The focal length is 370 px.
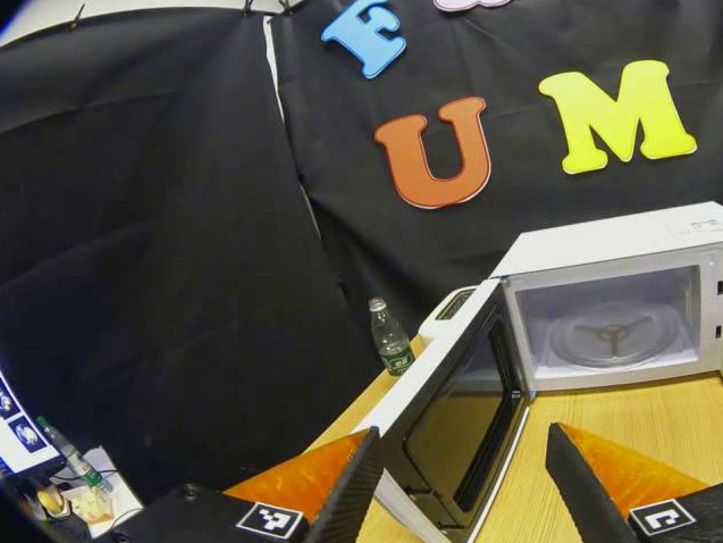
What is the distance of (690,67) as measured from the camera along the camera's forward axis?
45.9cm

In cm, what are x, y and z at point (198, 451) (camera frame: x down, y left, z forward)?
(54.9, 50.7, 83.6)

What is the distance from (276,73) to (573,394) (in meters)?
1.27

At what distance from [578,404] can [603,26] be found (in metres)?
0.97

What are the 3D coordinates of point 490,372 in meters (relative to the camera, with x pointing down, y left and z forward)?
(0.143, -0.154, 0.412)

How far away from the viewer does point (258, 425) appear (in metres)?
0.93

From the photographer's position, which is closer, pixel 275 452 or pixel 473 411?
pixel 473 411

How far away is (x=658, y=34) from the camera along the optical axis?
472 mm

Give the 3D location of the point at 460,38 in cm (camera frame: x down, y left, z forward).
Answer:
(-69.6, -20.3, 74.4)

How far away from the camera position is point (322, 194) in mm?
1011

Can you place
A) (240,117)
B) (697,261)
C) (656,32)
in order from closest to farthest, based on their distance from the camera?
(697,261) < (656,32) < (240,117)

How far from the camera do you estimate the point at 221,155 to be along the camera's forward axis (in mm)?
915

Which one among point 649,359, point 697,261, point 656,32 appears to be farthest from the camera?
point 656,32

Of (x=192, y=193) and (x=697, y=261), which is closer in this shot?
(x=697, y=261)

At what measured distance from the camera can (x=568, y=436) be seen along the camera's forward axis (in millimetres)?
113

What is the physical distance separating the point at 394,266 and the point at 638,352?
26.56 inches

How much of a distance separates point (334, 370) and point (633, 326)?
0.81 m

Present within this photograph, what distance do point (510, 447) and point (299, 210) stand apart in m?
0.85

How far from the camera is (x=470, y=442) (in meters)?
0.34

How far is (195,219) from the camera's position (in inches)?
34.91

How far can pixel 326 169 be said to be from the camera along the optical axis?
3.280ft

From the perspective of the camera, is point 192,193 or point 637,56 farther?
point 192,193

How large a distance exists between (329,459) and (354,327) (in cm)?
95.6
